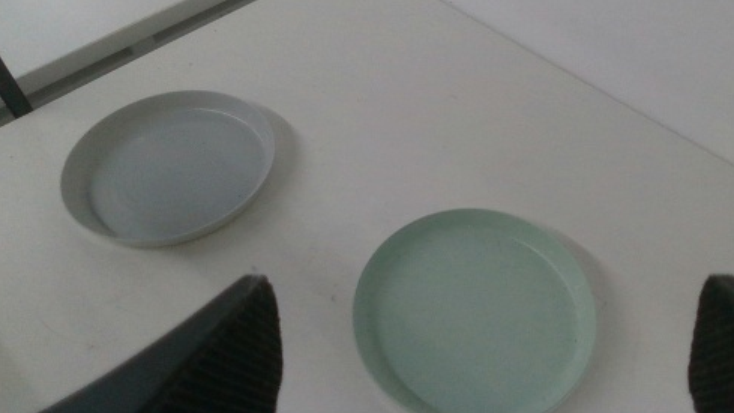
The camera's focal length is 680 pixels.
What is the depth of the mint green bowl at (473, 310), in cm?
52.5
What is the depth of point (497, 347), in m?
0.51
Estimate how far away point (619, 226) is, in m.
0.60
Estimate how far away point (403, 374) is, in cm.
49.7
